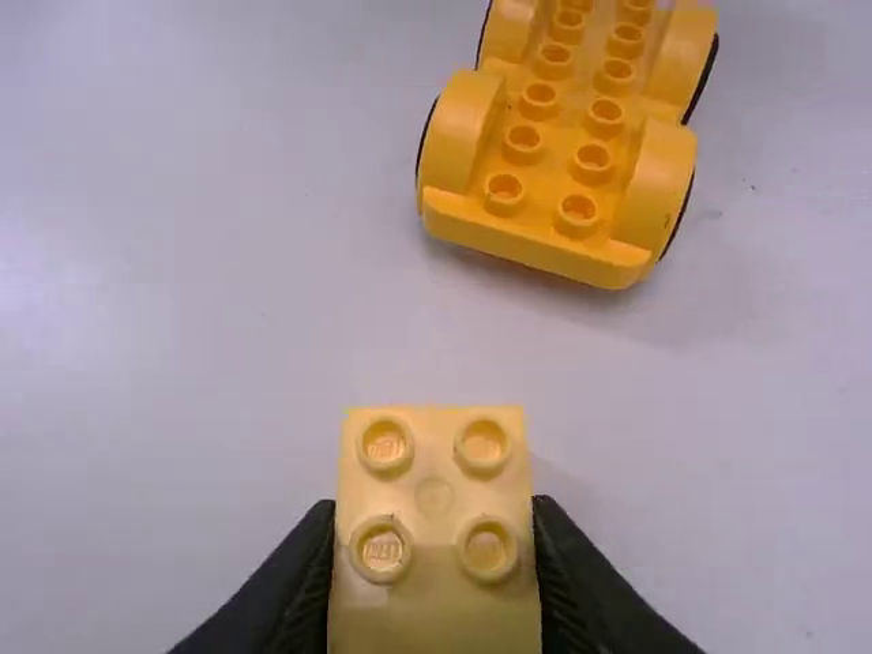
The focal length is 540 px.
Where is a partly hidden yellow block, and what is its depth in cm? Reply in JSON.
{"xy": [433, 564], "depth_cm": 8.2}
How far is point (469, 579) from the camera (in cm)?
8.1
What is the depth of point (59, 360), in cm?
11.9
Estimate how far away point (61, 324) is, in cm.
12.4
